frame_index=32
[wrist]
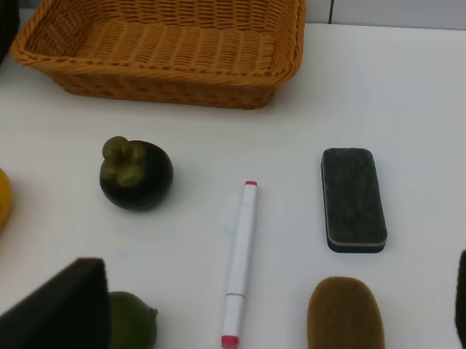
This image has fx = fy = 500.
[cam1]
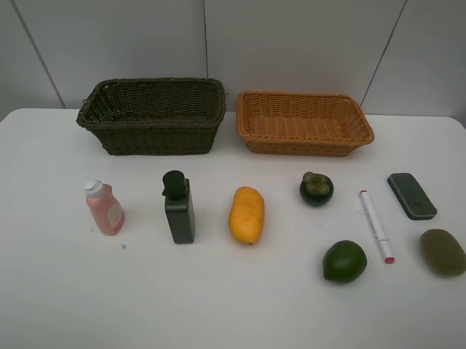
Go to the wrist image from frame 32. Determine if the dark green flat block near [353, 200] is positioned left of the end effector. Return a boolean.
False

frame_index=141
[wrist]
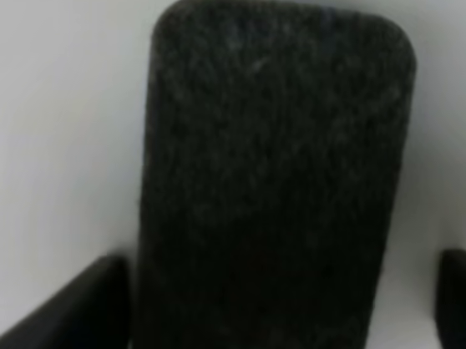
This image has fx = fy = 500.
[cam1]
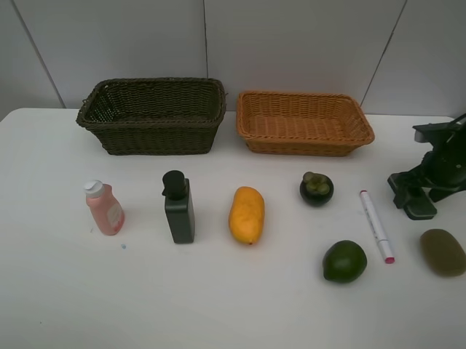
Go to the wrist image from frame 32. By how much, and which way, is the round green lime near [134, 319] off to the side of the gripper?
Left by 3.6 inches.

